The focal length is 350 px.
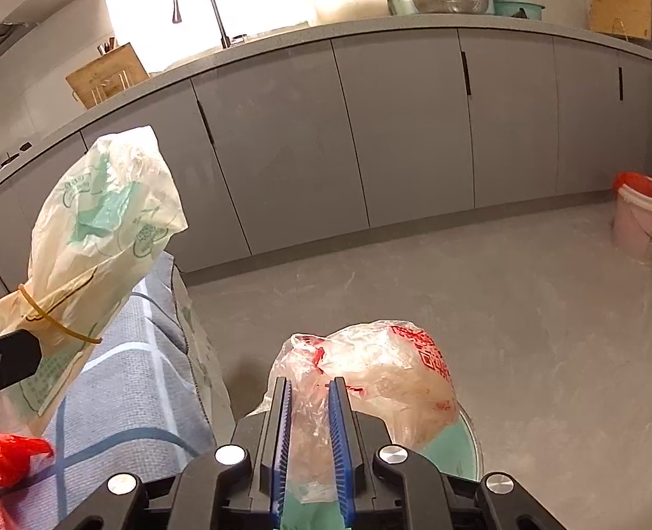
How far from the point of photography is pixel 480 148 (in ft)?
3.523

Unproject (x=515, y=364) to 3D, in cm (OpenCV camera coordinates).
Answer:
(45.2, 22.1, 71.7)

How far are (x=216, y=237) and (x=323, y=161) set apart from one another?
0.445 meters

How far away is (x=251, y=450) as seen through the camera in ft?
0.246

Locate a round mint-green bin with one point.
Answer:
(453, 452)

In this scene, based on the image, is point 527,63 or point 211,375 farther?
point 527,63

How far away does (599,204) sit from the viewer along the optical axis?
1.206 meters

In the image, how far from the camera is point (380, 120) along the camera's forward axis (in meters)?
1.010

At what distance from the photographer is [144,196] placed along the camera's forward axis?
4.78 inches

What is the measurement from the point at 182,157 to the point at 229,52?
364 mm

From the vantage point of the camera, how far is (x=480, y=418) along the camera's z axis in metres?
0.632

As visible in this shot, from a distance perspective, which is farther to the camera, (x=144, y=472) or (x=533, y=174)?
(x=533, y=174)

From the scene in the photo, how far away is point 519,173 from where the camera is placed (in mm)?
1127

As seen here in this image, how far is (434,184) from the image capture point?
1.139 m

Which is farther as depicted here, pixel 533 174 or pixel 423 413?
pixel 533 174

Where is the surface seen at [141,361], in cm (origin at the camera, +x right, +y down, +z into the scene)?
(-15.5, 7.9, 25.8)

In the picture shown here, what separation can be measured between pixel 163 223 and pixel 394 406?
0.113 meters

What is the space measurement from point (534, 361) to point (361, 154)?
77.2 centimetres
